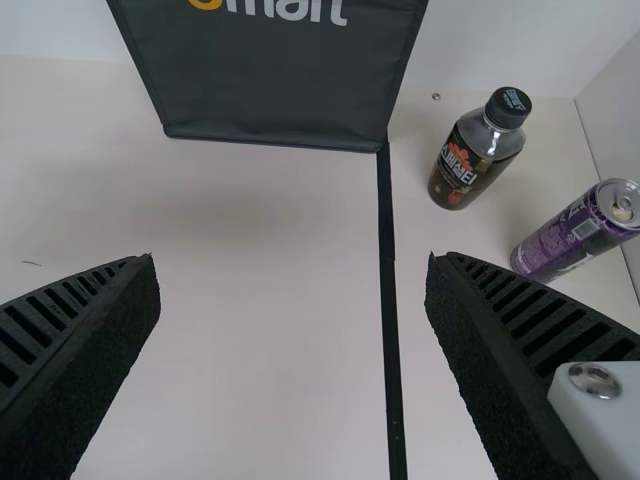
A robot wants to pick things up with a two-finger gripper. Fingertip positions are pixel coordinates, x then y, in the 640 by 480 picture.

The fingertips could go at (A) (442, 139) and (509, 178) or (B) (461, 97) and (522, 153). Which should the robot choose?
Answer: B

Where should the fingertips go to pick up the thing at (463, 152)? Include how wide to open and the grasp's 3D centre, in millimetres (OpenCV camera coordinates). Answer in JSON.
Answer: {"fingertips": [[464, 103], [525, 147]], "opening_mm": 77, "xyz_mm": [179, -118, 402]}

